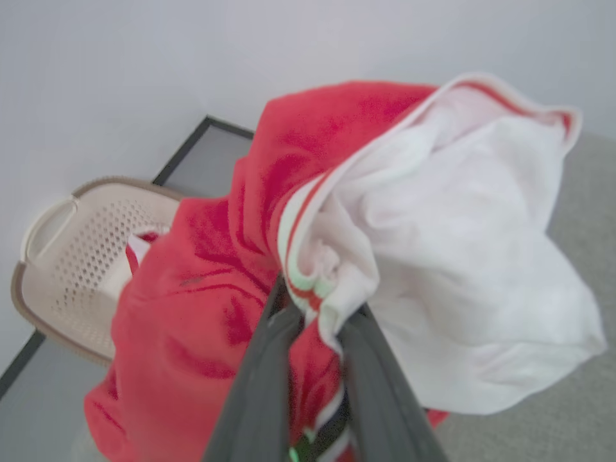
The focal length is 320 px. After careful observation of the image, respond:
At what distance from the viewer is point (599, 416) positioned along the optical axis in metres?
0.150

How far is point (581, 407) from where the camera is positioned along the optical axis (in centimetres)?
15.2

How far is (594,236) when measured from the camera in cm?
19.7

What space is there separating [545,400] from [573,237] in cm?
10.7

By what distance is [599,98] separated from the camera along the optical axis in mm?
280

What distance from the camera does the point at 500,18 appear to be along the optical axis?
274 millimetres

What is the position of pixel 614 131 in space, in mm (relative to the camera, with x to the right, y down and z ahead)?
(311, -101, 295)

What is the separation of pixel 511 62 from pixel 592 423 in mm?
313

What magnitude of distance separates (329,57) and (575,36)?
0.268 metres

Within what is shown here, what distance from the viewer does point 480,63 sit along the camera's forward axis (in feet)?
1.033

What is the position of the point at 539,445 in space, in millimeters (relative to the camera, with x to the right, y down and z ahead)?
(113, 105, 147)

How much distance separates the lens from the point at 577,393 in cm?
15.6

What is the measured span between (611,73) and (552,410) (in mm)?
297

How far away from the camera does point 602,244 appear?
0.635 feet

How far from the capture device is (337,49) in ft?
1.294

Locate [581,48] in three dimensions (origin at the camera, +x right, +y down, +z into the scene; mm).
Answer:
(244, -163, 257)
